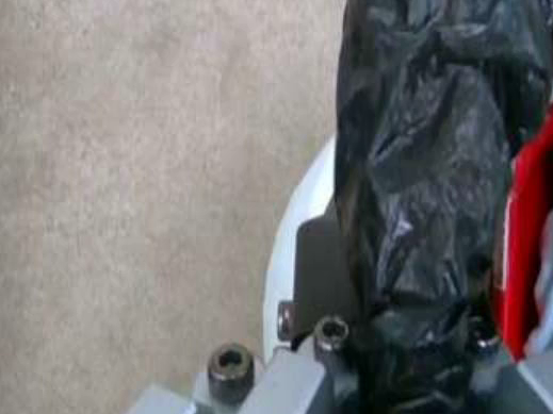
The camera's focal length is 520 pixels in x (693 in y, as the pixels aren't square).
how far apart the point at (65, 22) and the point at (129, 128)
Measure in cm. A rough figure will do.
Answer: 10
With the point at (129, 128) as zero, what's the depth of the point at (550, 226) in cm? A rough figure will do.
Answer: -35
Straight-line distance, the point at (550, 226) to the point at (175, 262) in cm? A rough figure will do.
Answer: 39
